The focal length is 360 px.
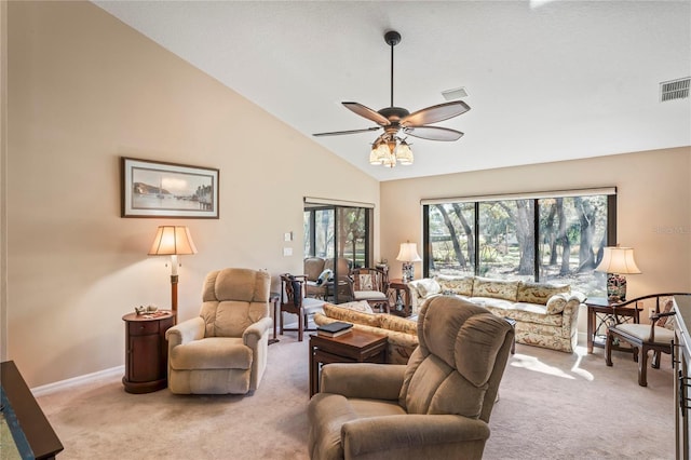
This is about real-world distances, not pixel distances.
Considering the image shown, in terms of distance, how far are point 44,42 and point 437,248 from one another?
19.2ft

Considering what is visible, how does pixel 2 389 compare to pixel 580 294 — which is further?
pixel 580 294

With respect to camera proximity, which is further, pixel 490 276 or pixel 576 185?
pixel 490 276

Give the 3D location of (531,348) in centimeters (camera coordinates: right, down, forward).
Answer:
(235, 149, 454)

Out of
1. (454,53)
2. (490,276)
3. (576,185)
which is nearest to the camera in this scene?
(454,53)

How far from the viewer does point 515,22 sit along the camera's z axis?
2779 mm

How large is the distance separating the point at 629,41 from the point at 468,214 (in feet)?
11.7

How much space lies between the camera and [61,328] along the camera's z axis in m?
3.38

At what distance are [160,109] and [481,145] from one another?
4060 millimetres

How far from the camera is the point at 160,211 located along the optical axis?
404 centimetres

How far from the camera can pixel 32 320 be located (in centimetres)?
323

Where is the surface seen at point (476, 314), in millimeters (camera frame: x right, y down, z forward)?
(690, 446, 1891)

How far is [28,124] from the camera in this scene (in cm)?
319

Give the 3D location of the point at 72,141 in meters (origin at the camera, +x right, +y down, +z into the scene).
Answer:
(-2.59, -0.84, 3.42)

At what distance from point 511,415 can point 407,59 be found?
3.22 meters

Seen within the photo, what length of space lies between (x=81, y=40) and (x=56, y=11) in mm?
272

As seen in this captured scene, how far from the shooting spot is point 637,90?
3381 millimetres

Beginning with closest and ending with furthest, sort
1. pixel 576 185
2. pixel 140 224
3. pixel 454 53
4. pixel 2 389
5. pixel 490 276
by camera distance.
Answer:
pixel 2 389 < pixel 454 53 < pixel 140 224 < pixel 576 185 < pixel 490 276

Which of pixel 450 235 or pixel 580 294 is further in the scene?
pixel 450 235

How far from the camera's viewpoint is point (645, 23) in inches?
104

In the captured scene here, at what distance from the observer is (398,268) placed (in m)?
6.92

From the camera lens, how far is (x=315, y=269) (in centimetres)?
696

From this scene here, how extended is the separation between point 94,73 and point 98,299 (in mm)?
2245
